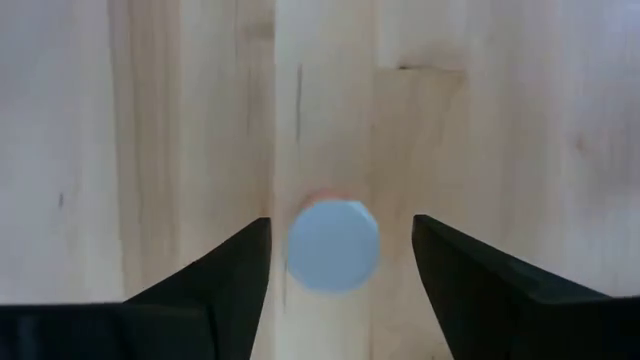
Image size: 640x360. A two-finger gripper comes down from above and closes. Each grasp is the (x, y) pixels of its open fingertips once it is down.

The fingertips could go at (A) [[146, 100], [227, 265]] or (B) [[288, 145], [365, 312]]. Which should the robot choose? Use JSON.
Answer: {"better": "B", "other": "misses"}

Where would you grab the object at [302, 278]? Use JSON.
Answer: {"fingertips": [[263, 244], [394, 215]]}

